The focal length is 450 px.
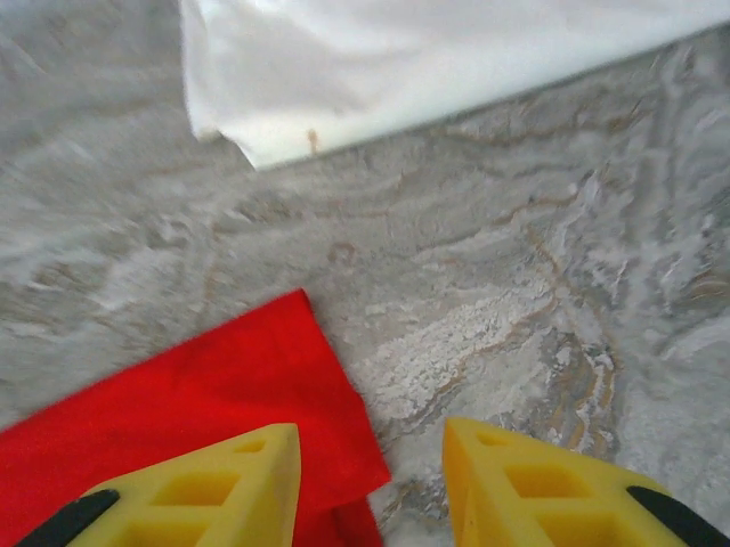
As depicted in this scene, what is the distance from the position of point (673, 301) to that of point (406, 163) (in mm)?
147

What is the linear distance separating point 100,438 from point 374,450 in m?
0.142

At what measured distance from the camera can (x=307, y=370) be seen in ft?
0.712

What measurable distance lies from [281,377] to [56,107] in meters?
0.248

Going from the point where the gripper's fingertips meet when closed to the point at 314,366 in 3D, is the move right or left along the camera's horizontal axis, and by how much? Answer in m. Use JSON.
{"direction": "left", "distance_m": 0.027}

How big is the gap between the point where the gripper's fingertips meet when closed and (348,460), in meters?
0.119

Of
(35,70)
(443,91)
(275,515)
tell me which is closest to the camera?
(275,515)

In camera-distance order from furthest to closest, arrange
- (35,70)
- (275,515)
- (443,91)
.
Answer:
(35,70) > (443,91) > (275,515)

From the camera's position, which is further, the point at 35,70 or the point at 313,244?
the point at 35,70

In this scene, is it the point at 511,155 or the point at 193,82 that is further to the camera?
the point at 193,82

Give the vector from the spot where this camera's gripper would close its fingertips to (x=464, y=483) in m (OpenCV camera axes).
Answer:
(0.016, 0.001, -0.016)

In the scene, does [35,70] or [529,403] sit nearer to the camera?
[529,403]

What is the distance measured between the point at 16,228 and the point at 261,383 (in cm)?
19.4

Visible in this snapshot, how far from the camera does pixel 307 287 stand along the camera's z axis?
0.235 metres

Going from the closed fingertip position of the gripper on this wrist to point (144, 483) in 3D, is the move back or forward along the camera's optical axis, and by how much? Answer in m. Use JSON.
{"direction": "back", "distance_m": 0.026}

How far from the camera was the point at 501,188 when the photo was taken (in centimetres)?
23.3

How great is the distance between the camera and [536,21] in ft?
0.758

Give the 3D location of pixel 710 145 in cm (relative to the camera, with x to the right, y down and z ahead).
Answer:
(17.4, -6.5, 22.3)

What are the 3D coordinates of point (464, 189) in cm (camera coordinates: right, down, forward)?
(5.2, -4.5, 23.6)

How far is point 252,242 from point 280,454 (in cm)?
18.2

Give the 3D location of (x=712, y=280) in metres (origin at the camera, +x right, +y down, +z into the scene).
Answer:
(0.161, 0.003, 0.205)

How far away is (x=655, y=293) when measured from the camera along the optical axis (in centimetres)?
20.8

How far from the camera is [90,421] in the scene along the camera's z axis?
229 millimetres

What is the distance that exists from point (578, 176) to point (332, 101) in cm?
13.6

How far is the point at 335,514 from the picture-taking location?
7.82 inches

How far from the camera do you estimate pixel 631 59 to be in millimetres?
243

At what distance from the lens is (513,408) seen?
20.3 cm
